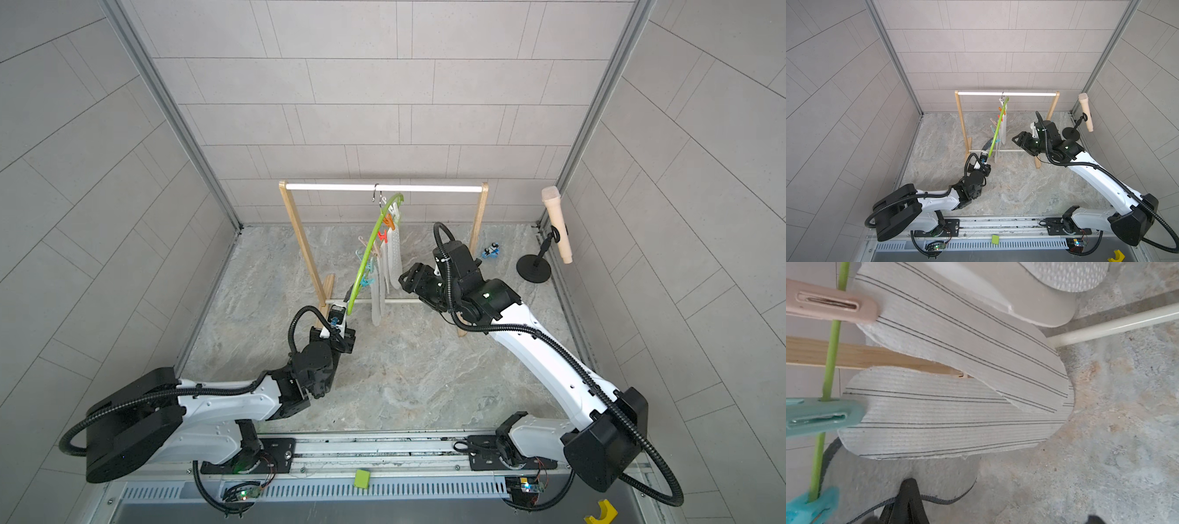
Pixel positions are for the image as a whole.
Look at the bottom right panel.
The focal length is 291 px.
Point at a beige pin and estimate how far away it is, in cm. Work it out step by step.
Pixel: (800, 301)
Edge pixels: (798, 316), (803, 282)
Size in pixels = sqrt((803 - 798)^2 + (316 - 282)^2) = 34 px
Actual size: about 1.6 cm
Depth = focal length * actual size / size in pixels = 291 * 1.6 / 34 = 13.7 cm
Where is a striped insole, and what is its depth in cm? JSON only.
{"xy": [949, 420], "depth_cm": 21.8}
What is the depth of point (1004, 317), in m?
0.25
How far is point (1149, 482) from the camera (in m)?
0.28
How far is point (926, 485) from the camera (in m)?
0.31
